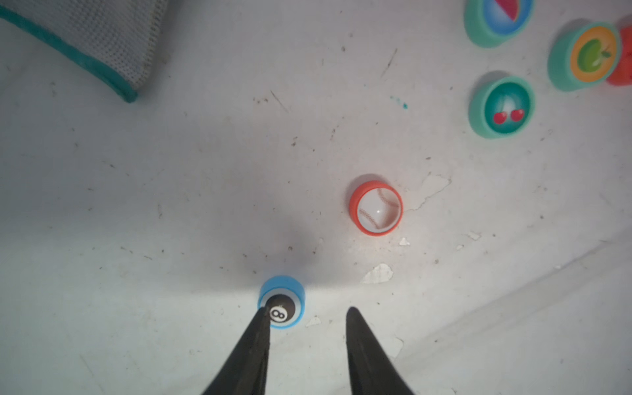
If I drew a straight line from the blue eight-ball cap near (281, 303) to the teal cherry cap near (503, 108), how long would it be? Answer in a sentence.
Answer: From the blue eight-ball cap near (281, 303) to the teal cherry cap near (503, 108) it is 13.9 cm.
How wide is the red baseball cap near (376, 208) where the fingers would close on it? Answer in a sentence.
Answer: A gripper closing on the red baseball cap near (376, 208) needs an opening of about 2.8 cm.
